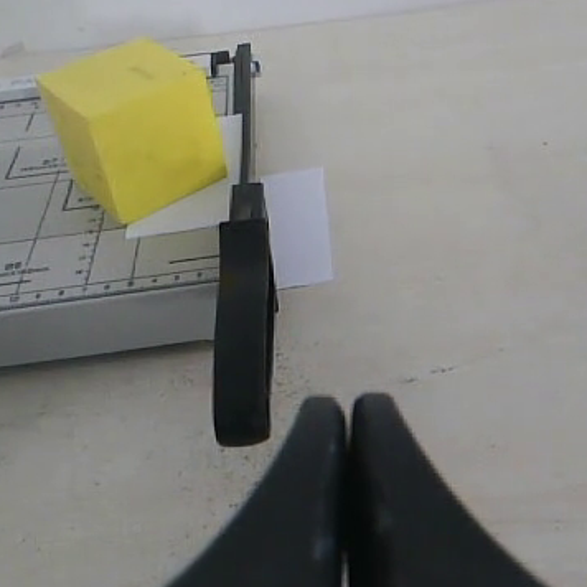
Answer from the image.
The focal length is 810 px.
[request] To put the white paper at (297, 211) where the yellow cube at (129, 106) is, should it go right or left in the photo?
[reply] Left
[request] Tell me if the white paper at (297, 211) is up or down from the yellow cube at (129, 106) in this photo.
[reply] Down
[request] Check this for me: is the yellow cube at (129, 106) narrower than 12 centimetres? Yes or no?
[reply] Yes
